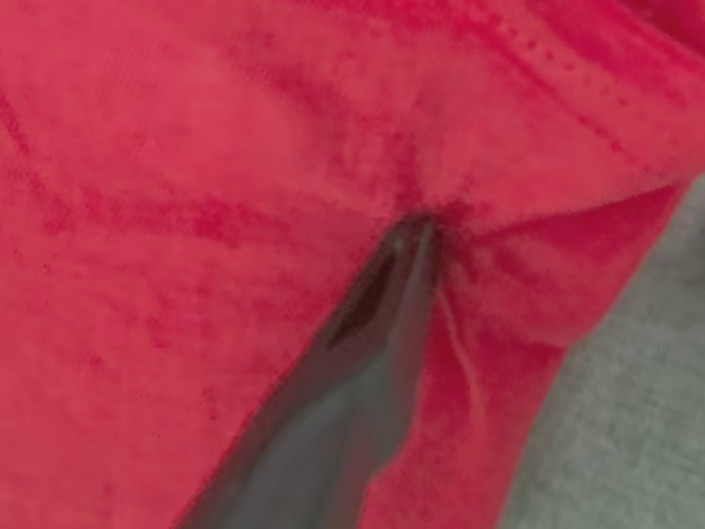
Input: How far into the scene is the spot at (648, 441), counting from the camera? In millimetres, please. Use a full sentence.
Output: The range from the camera to the spot at (648, 441) is 101 millimetres.
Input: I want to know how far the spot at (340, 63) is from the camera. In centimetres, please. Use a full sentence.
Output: The estimated depth of the spot at (340, 63) from the camera is 9.8 centimetres.
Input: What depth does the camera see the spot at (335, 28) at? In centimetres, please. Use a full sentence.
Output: The distance between the lens and the spot at (335, 28) is 9.7 centimetres.
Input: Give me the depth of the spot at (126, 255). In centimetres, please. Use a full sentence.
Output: Looking through the camera, the spot at (126, 255) is about 11.3 centimetres away.
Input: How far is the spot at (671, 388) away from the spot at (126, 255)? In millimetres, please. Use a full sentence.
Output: The direct distance between the spot at (671, 388) and the spot at (126, 255) works out to 75 millimetres.
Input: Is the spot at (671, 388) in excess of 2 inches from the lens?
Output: Yep
